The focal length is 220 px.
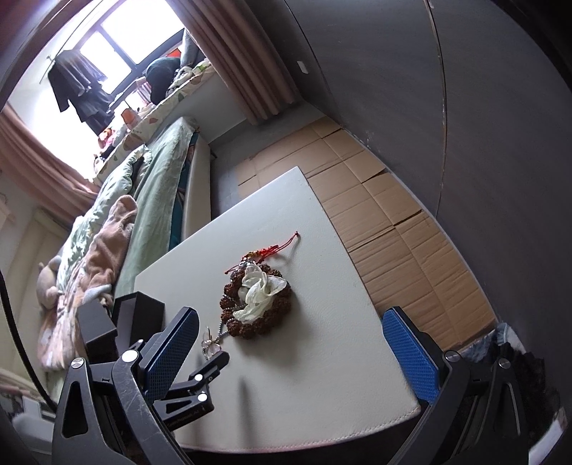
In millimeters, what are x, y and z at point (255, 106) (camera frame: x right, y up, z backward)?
(-236, 988, -1316)

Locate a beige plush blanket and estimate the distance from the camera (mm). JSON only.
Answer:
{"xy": [107, 243], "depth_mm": 499}

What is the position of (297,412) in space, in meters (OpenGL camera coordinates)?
(0.008, -0.160, -0.167)

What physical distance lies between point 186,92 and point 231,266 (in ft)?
5.252

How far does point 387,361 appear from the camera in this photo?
6.20 inches

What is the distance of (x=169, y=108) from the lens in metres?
1.231

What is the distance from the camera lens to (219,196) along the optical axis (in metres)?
1.256

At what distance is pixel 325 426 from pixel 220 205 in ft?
3.945

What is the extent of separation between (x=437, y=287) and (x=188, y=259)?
63.2cm

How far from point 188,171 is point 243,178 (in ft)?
1.110

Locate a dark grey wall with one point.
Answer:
(465, 89)

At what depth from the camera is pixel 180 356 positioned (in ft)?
0.268

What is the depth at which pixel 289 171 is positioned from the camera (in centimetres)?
34.1

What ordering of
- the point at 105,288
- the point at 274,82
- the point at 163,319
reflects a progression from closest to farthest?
the point at 163,319, the point at 105,288, the point at 274,82

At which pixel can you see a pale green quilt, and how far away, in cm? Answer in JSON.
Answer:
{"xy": [150, 186], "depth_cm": 70.5}

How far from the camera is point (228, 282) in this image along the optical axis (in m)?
0.288

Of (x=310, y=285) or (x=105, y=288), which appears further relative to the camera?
(x=105, y=288)

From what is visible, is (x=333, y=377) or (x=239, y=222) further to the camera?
(x=239, y=222)

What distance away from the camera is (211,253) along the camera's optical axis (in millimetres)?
334

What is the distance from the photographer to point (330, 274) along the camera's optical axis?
22.6cm
